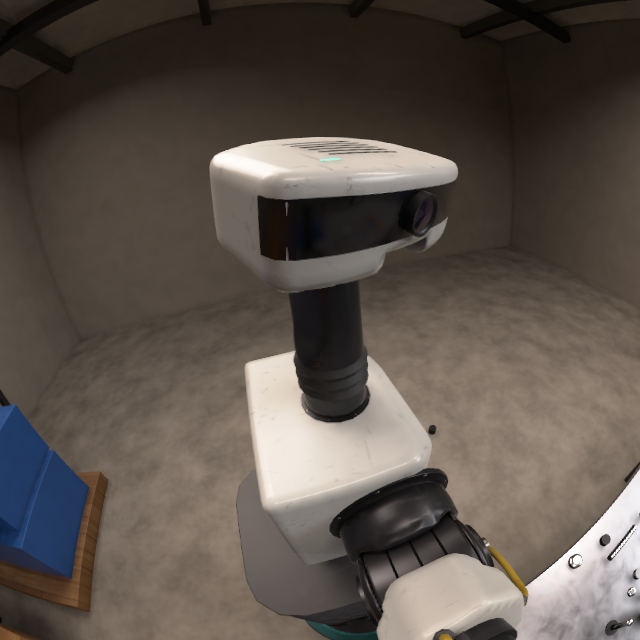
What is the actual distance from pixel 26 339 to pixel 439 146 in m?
6.40

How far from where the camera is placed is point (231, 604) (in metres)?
0.95

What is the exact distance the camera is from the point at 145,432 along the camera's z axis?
204.8 cm

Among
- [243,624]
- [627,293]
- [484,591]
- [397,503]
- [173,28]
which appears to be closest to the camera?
[484,591]

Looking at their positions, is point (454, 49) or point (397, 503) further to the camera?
point (454, 49)

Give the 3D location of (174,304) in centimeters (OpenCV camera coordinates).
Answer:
(-210.1, -22.4, 394.9)

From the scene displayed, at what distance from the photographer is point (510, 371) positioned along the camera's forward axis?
216.5 centimetres

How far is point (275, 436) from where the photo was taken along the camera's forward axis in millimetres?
253

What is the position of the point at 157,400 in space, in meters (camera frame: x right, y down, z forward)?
(-1.494, 0.740, 2.392)

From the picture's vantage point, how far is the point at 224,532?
4.386ft

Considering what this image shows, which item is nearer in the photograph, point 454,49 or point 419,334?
point 419,334

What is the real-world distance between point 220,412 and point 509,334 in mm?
2816

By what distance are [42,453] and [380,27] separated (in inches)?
231.10

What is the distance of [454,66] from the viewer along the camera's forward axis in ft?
10.49

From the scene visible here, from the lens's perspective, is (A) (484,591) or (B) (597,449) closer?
(A) (484,591)

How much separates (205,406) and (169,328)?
70.44 inches

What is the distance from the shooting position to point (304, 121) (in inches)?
128.94

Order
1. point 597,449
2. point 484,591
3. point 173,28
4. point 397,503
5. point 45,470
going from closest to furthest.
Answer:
1. point 484,591
2. point 397,503
3. point 45,470
4. point 597,449
5. point 173,28

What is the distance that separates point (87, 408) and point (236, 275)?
2598mm

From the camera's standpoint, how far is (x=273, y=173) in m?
0.10

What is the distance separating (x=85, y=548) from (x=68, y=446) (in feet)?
4.03

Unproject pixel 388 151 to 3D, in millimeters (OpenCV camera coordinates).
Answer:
(41, -100, 155)

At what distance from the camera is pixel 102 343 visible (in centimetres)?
349.0
